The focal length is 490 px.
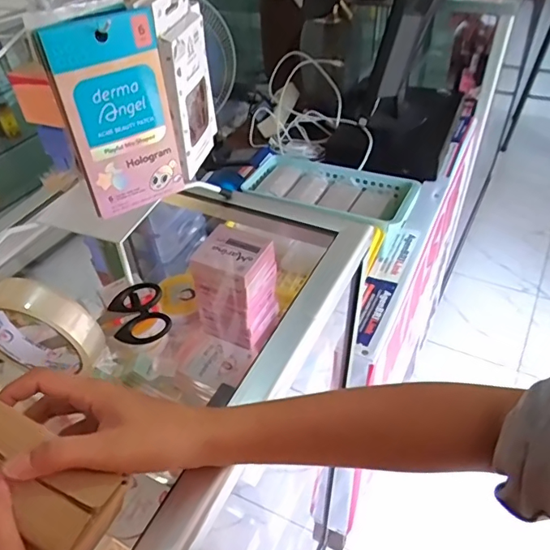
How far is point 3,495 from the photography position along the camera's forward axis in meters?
0.252

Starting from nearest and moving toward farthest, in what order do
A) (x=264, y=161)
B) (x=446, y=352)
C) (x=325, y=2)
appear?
(x=264, y=161), (x=325, y=2), (x=446, y=352)

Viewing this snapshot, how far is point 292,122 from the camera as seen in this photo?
3.817ft

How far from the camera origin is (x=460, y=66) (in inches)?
46.40

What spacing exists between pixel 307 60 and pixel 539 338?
1174mm

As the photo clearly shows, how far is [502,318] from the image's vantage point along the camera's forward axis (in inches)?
68.81

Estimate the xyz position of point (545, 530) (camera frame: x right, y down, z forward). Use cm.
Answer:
(61.0, 57.8, 110.0)

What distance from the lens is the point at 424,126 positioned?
43.07 inches

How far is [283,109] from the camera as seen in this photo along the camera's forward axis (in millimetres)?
1179

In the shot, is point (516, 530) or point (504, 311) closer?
point (516, 530)

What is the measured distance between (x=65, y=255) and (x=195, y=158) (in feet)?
0.826

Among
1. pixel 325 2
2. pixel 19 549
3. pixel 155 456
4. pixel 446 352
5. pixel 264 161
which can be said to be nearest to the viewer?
pixel 19 549

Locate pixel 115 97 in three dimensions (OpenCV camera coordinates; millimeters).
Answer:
(-118, -131, 367)

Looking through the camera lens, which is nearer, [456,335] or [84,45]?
[84,45]

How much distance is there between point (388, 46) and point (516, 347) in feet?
3.687

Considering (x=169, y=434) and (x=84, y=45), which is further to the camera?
(x=84, y=45)

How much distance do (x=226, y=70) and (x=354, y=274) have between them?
125.4 centimetres

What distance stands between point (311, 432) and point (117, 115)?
0.273 meters

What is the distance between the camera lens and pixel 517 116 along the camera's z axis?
2388 mm

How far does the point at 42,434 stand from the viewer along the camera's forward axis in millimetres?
283

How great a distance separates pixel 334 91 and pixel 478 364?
39.82 inches

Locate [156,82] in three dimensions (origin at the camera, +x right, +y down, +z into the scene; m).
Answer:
(-0.091, -0.147, 0.382)

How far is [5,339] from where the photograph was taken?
38.4 cm
